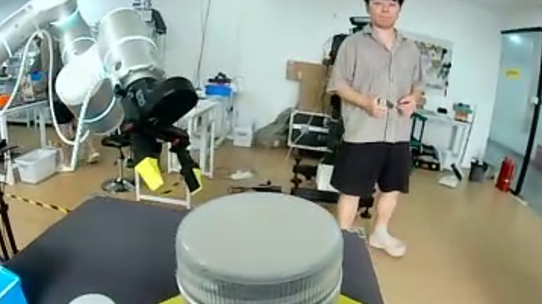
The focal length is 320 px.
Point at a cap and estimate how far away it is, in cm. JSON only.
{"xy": [259, 256], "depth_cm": 7.6}
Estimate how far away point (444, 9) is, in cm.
370.1
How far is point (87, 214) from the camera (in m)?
0.655
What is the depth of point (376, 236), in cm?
202.8
